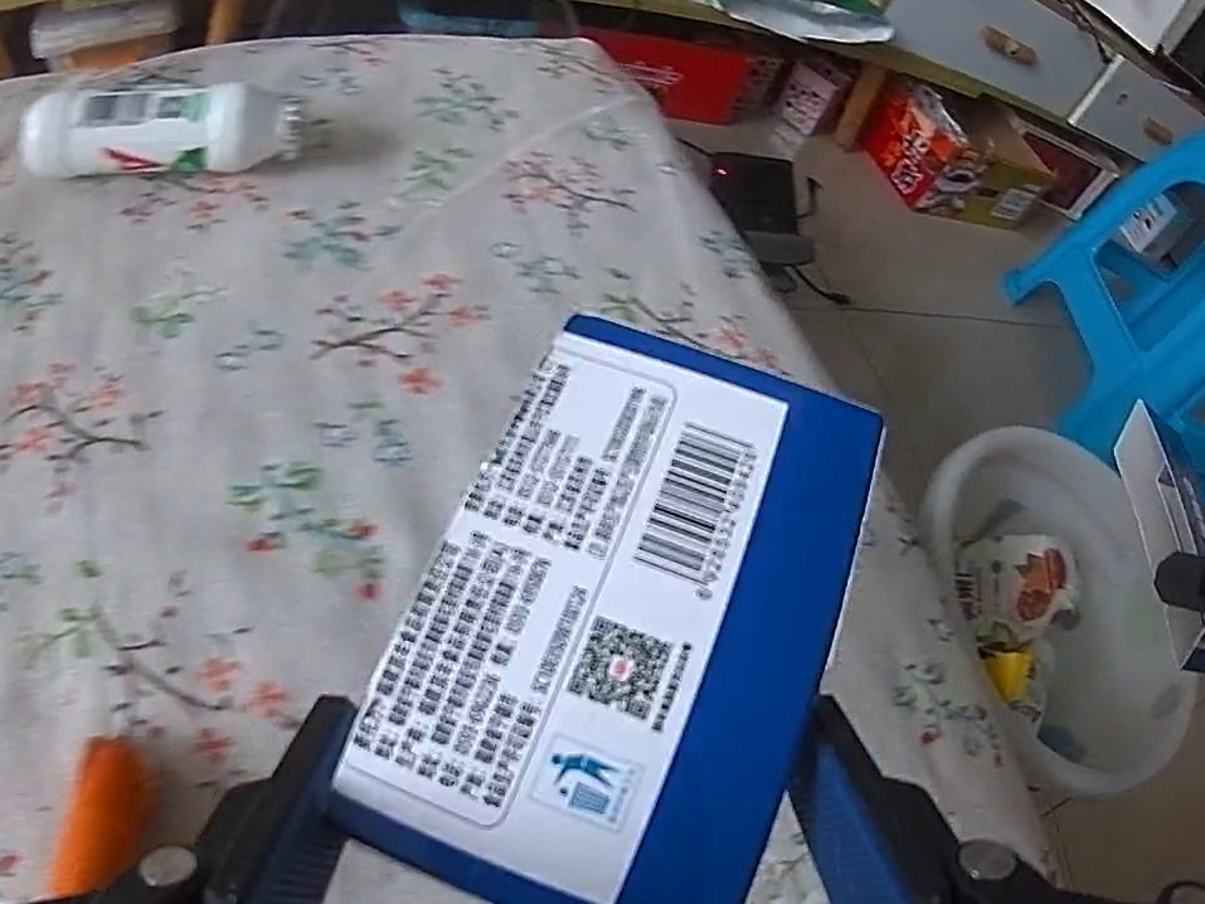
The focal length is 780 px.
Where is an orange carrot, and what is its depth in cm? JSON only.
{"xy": [100, 840], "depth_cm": 14.1}
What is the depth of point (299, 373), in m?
0.237
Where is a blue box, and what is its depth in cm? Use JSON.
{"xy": [589, 693], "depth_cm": 9.8}
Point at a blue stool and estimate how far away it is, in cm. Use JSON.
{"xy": [1170, 340], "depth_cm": 72.4}
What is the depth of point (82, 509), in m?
0.196
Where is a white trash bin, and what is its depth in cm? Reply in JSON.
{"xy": [1121, 699], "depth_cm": 34.1}
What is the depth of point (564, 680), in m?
0.099
